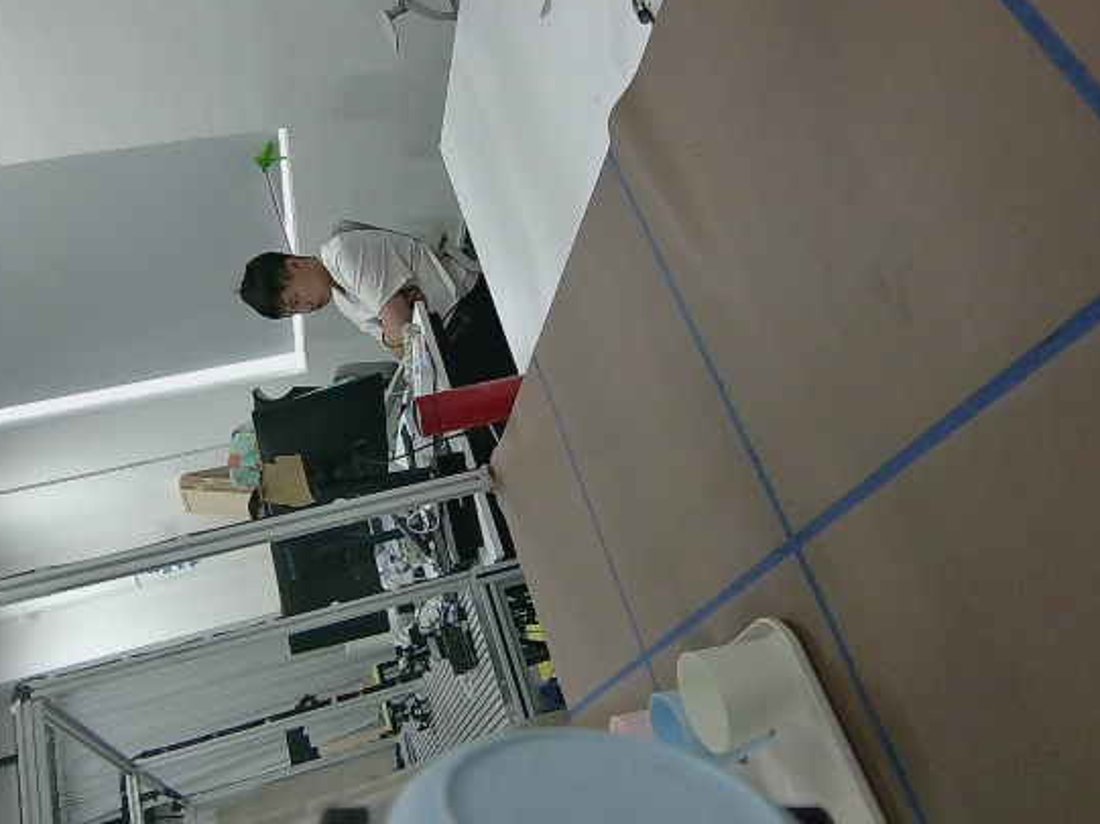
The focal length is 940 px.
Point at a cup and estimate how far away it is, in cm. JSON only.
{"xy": [741, 686], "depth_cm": 69.7}
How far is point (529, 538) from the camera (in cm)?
142.2
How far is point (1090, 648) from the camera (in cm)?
46.6
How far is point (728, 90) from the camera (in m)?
0.68
